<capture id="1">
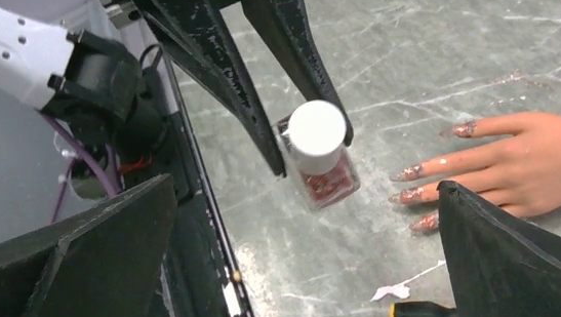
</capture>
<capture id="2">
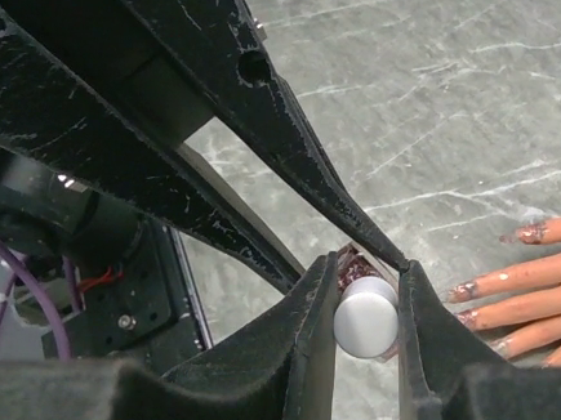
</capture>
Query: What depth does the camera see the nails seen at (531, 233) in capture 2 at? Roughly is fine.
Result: 0.35 m
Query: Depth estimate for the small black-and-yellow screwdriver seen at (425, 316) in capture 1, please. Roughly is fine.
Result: 0.35 m
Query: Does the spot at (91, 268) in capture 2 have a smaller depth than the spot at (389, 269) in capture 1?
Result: No
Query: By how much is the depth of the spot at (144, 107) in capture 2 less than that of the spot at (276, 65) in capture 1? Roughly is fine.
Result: 0.38 m
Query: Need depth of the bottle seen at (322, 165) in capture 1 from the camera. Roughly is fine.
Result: 0.13 m
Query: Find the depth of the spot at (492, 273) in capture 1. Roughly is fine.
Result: 0.10 m
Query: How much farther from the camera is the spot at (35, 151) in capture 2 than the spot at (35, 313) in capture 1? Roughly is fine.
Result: 0.04 m
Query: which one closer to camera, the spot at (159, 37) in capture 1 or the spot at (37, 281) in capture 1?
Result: The spot at (37, 281) in capture 1
